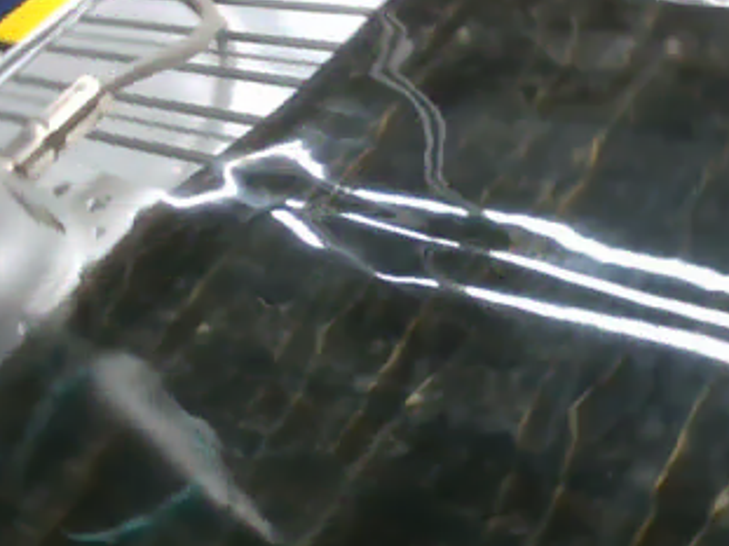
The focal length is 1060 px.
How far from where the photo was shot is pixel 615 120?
0.45 meters

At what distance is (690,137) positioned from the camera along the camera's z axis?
0.42 metres

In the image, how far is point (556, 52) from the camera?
0.50 m

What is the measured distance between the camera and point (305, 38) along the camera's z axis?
0.62 meters

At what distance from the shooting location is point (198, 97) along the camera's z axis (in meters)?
0.64

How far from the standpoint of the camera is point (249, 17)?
26.19 inches

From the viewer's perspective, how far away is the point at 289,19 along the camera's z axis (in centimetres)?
64.0

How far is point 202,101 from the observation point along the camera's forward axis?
0.63 meters

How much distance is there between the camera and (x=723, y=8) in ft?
1.50
